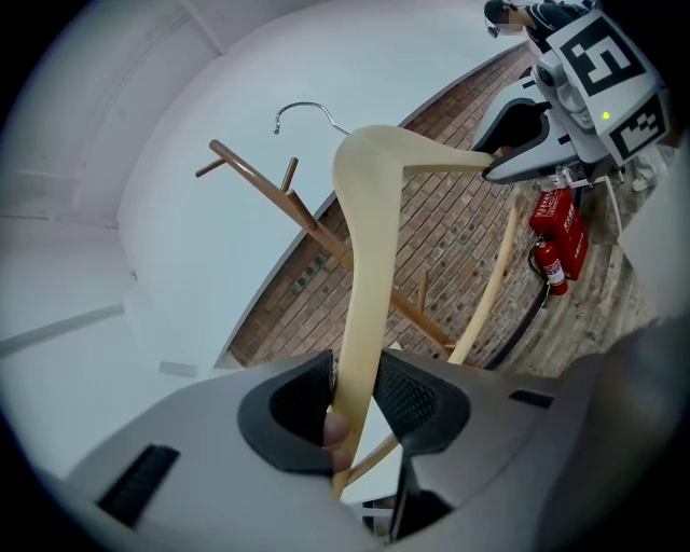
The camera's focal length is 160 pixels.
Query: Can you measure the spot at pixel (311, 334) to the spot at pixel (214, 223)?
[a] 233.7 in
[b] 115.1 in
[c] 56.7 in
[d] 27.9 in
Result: d
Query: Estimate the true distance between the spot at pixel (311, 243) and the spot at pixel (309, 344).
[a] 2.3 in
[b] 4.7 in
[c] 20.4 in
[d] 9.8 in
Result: c
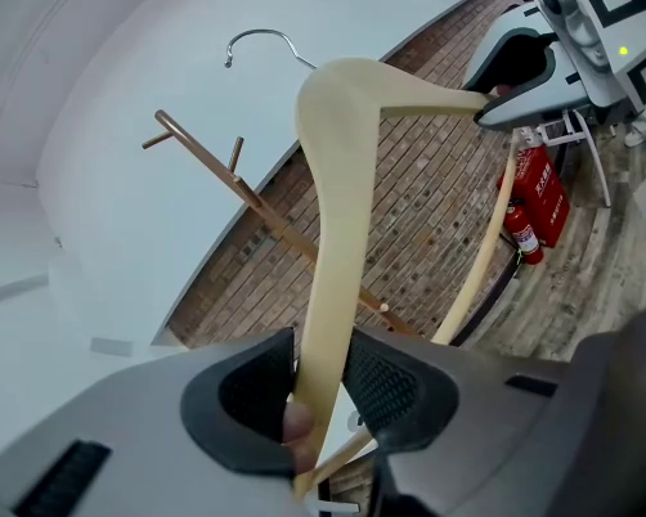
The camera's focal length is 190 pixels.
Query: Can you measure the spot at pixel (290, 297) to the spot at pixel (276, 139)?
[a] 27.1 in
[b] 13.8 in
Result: a
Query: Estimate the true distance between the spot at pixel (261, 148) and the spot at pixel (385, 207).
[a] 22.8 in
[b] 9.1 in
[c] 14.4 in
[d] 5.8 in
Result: a
